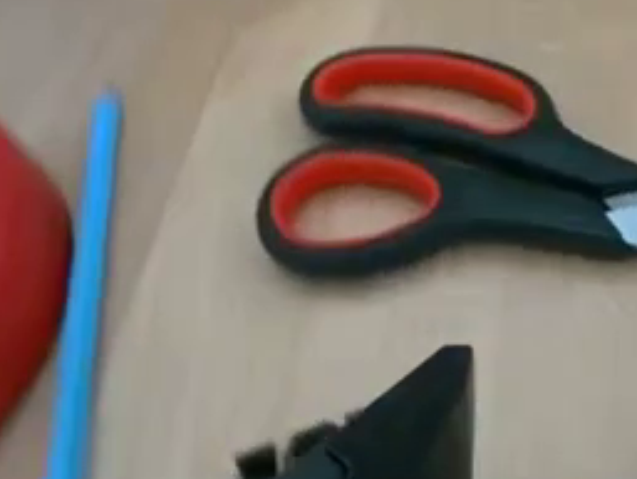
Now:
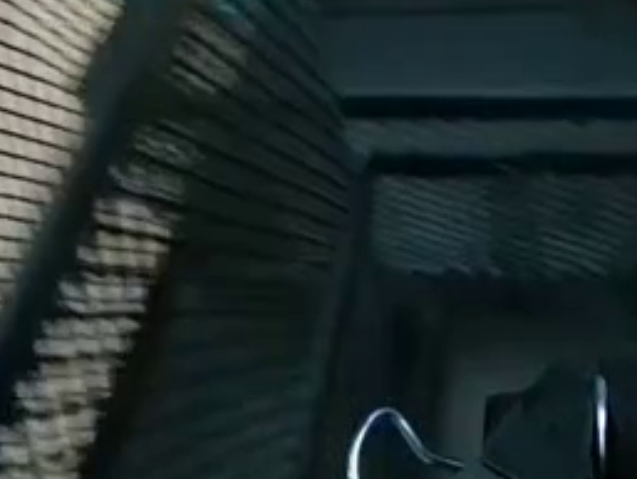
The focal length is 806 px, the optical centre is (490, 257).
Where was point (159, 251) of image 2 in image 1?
out of view
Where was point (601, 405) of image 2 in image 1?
on the gripper
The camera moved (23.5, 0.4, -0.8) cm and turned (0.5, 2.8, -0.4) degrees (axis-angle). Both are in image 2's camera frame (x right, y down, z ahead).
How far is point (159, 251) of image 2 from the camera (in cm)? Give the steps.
In image 1: out of view, so can't triangulate
Depth by eye ≈ 16.2 cm
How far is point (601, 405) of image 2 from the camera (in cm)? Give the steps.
In image 1: it moves with the camera, so can't triangulate
Depth by eye ≈ 8.9 cm
